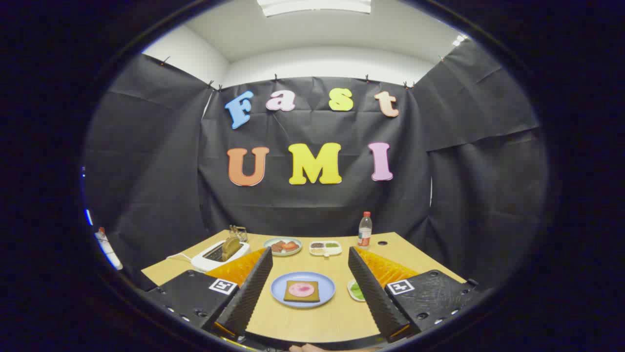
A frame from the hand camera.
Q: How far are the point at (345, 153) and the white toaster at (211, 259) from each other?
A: 1027 mm.
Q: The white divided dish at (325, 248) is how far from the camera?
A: 721 mm.
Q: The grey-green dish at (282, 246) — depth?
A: 707 mm.
